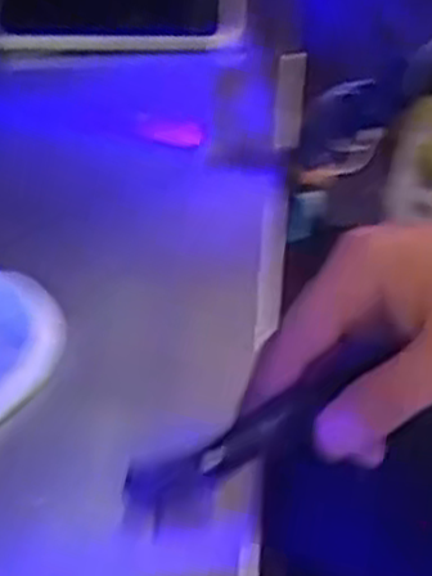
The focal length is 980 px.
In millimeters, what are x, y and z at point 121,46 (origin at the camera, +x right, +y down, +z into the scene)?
(-59, -149, 609)

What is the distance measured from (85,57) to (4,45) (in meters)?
0.05

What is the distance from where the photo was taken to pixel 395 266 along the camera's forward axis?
363 millimetres

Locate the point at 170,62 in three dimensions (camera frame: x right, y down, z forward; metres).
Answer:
(-0.028, -0.138, 0.603)

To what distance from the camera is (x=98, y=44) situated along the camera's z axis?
608 mm

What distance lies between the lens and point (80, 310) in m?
0.61

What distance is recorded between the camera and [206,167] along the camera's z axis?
22.89 inches

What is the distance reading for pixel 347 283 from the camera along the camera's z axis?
361mm

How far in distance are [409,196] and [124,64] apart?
0.19 metres

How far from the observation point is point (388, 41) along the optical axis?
0.84m

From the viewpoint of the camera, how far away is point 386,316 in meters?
0.36

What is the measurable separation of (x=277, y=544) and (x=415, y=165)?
25.2cm

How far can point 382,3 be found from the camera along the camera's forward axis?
2.686ft

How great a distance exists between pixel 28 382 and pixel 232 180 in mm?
168

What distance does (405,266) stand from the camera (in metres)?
0.36

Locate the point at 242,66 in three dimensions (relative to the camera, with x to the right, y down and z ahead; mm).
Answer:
(16, -134, 596)
